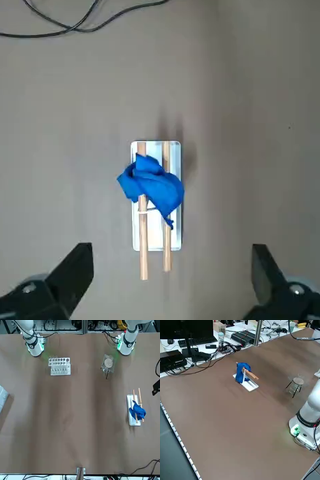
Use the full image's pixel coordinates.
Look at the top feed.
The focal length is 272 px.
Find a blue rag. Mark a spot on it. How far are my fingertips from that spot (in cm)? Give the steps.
Where the fingertips would meet: pixel (174, 248), depth ≈ 15.6 cm
Blue rag: pixel (151, 184), depth ≈ 44.3 cm
Ahead = object depth - fingertip depth = 44.3 - 15.6 = 28.7 cm
Right of the fingertips ≈ -5.2 cm
Down from the fingertips ≈ -1.2 cm
Total distance = √(ahead² + right² + down²) = √(28.7² + (-5.2)² + (-1.2)²) = 29.2 cm
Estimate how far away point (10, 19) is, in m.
0.56
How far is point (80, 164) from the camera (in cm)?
58.8
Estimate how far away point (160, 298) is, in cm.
61.5
